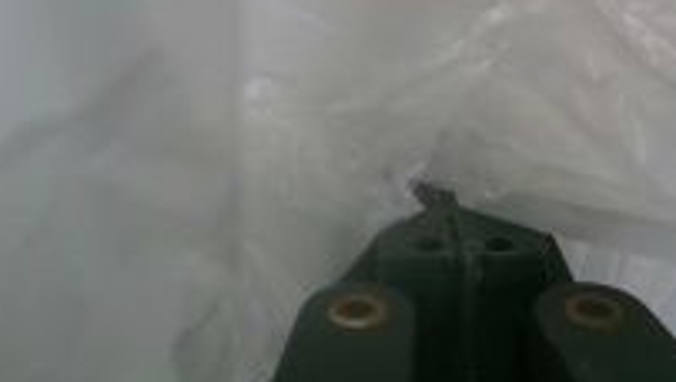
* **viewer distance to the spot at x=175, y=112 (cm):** 13
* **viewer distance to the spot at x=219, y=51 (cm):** 13
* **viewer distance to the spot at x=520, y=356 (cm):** 8
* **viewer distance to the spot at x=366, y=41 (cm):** 13
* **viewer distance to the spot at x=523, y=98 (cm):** 13
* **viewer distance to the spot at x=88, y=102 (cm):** 14
